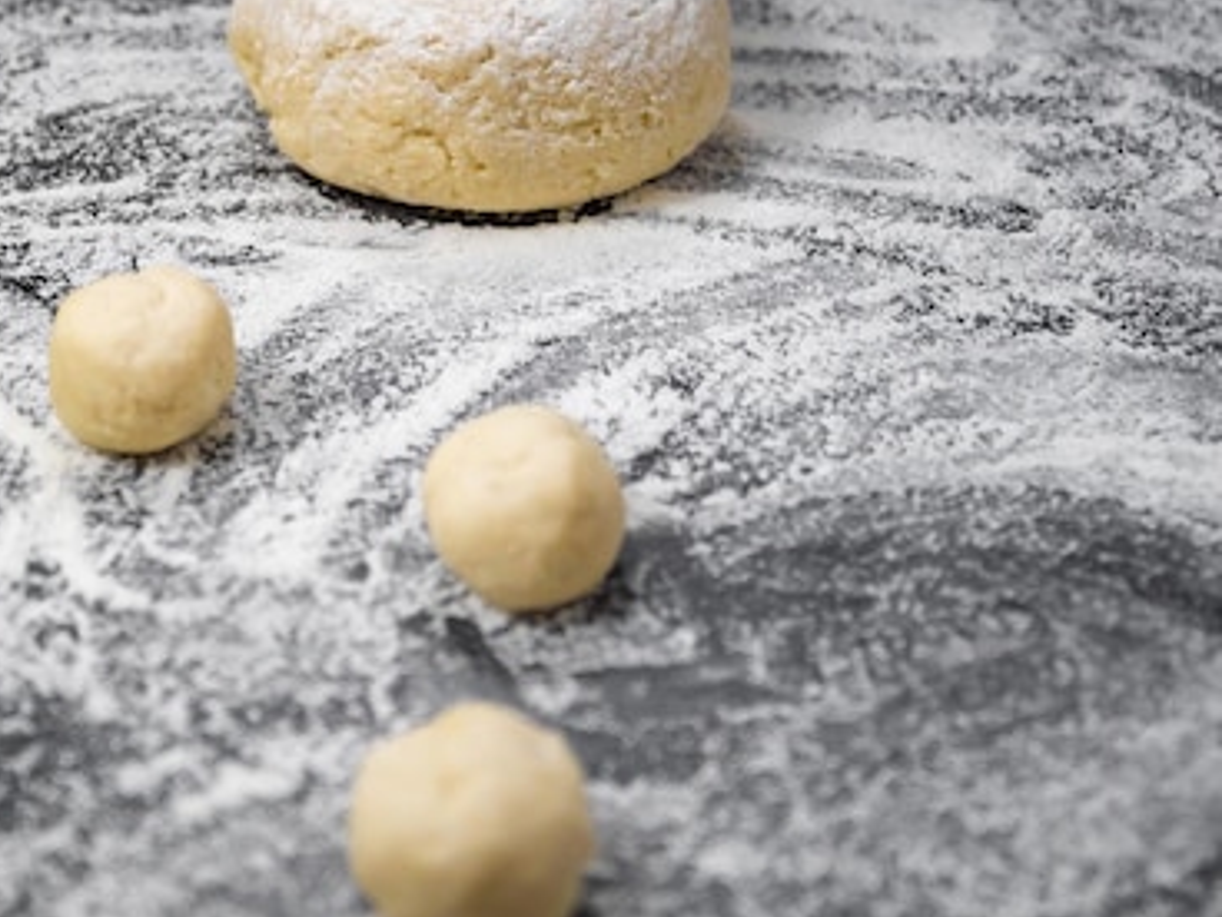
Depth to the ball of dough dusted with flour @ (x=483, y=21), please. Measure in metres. Its depth is about 1.113 m.
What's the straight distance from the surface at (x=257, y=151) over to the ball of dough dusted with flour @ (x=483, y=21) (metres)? About 0.111 m, straight-line.
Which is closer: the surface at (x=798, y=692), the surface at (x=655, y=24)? The closer one is the surface at (x=798, y=692).
